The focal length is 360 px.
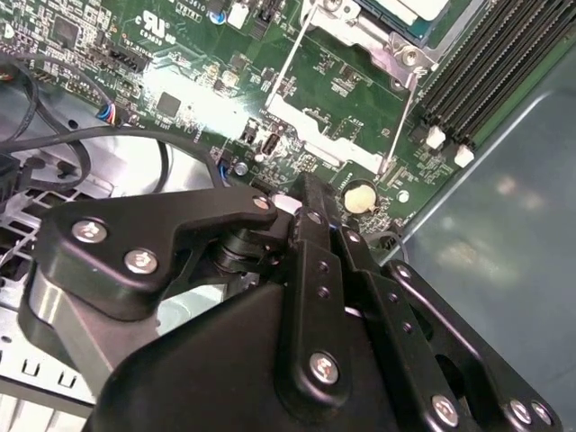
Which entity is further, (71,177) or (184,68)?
(71,177)

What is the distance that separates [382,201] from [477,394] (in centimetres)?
14.9

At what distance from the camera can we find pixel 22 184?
0.546 ft

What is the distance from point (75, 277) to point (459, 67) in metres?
0.194

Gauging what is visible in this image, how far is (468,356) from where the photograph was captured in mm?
95

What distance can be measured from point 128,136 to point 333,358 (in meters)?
0.180

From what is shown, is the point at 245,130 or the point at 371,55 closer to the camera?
the point at 371,55

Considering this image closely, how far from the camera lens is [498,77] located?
18.3 centimetres

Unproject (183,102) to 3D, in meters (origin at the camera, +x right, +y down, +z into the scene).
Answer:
(-0.057, -0.062, 0.196)

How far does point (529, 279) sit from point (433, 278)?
54 millimetres

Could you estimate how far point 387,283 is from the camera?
0.330ft

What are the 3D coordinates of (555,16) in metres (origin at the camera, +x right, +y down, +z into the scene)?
(0.129, -0.095, 0.169)

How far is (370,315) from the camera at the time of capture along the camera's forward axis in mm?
91

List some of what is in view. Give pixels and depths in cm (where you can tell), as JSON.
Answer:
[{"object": "cpu", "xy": [407, 8]}, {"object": "round coin battery", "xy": [359, 196], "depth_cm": 21.8}]

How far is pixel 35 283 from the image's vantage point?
70mm

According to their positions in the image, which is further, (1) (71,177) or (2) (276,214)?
(1) (71,177)

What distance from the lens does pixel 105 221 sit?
0.240ft

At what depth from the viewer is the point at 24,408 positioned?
1.280 ft
